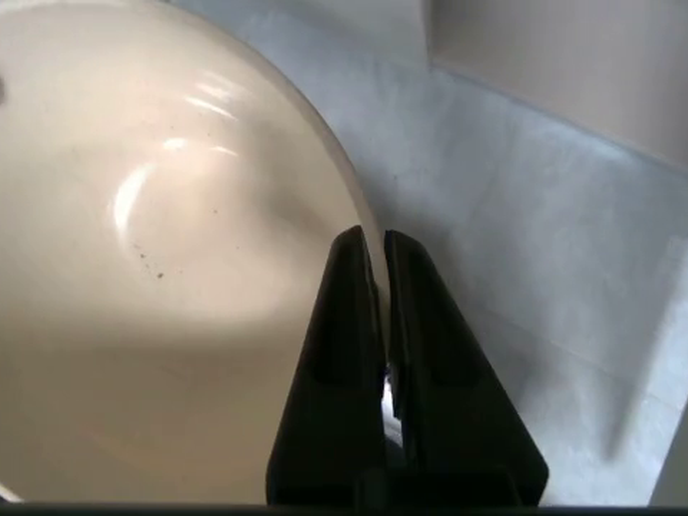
From the camera, how far is point (655, 297)?
597 mm

How far is point (539, 29) to point (655, 297)?
365 mm

please estimate depth for point (546, 301)
629 mm

From the viewpoint of this shot, is point (652, 359) under 1000 mm away? True or false?
true

Pick the nearer of point (396, 215) and point (33, 240).
point (33, 240)

Work out how far point (661, 56) is from the camera's viewpoint.
470 mm

